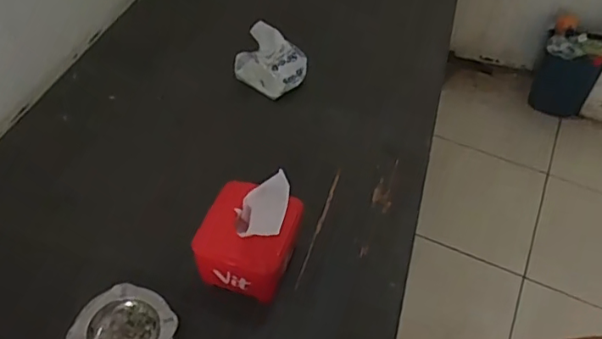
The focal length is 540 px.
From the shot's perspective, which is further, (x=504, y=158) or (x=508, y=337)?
(x=504, y=158)

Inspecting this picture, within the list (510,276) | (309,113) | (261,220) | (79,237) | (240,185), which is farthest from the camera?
(510,276)

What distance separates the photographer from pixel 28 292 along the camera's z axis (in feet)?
2.780

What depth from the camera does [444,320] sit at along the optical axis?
5.396 feet

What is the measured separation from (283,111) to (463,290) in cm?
91.7

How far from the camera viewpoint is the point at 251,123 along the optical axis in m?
1.069

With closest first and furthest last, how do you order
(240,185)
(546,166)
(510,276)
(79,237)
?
(240,185) → (79,237) → (510,276) → (546,166)

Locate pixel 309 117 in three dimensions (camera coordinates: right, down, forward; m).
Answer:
(0.016, -0.101, 1.046)

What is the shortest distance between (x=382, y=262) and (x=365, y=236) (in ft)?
0.156

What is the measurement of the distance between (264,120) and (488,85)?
144.0cm

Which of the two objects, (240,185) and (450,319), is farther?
(450,319)

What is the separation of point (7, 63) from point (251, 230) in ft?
1.959

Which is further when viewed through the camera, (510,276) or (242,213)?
(510,276)

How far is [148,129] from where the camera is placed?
107.0 cm

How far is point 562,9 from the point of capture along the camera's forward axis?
2.374 metres

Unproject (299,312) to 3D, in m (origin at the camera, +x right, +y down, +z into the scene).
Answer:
(-0.002, 0.195, 0.739)

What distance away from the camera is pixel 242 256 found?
66.8 cm

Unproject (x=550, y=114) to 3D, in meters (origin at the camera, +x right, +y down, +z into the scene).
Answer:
(0.998, -0.219, 2.160)

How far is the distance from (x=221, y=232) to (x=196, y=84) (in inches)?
19.10

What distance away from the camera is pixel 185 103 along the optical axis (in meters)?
1.076

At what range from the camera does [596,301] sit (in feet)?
5.204

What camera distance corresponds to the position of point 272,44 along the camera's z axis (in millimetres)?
978

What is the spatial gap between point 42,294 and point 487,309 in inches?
49.57
